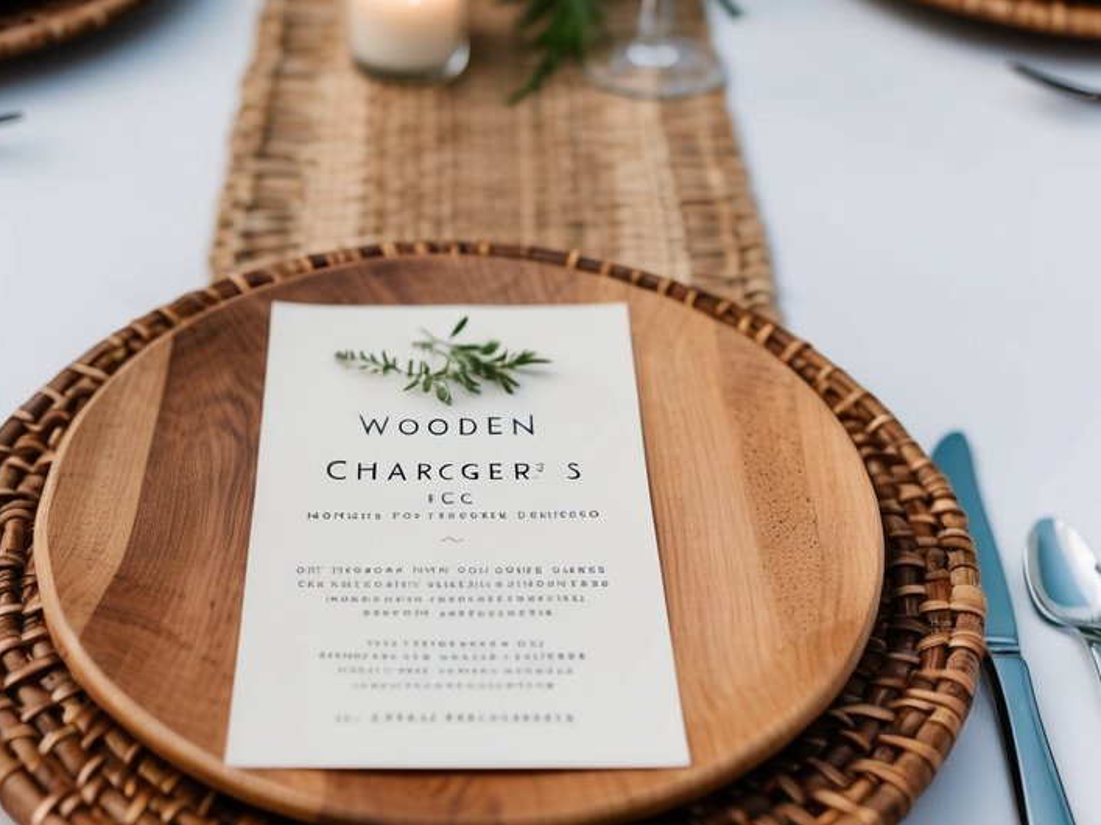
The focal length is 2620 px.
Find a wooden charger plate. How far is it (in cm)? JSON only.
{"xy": [712, 523], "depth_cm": 87.5}
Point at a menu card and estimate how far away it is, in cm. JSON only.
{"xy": [453, 553], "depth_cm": 86.1}
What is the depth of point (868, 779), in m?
0.799
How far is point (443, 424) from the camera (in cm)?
91.9
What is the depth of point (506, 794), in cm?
77.3
